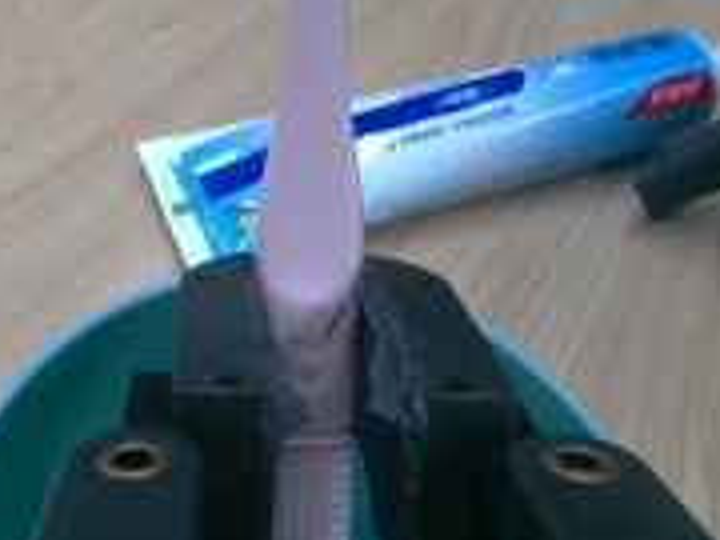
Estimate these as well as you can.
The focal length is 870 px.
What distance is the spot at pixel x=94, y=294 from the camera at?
Depth: 239 mm.
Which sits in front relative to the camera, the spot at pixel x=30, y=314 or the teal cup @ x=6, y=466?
It looks like the teal cup @ x=6, y=466 is nearer.
